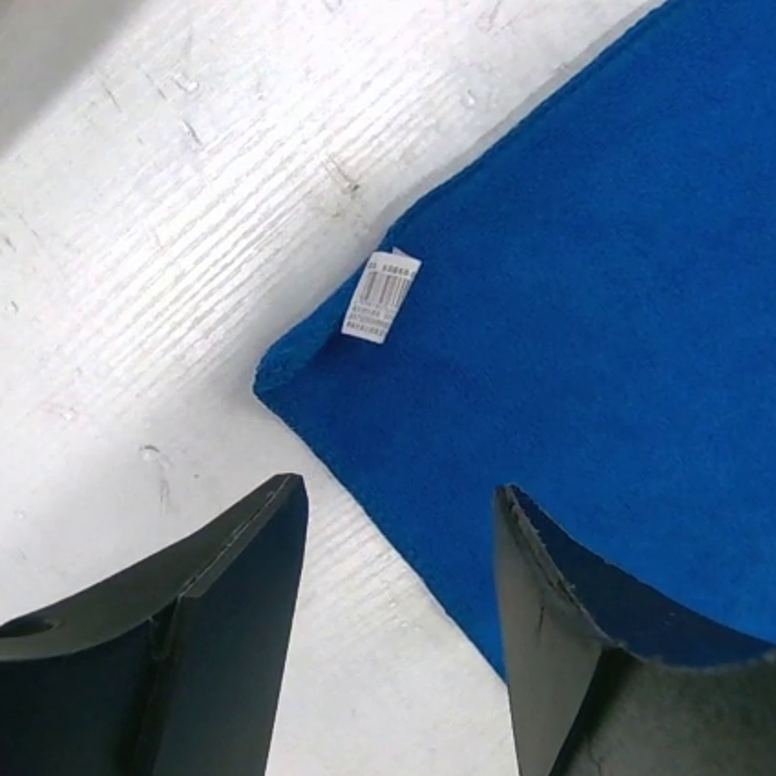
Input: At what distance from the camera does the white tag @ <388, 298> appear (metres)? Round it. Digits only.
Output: 0.20
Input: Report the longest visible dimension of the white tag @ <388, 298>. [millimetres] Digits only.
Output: 28
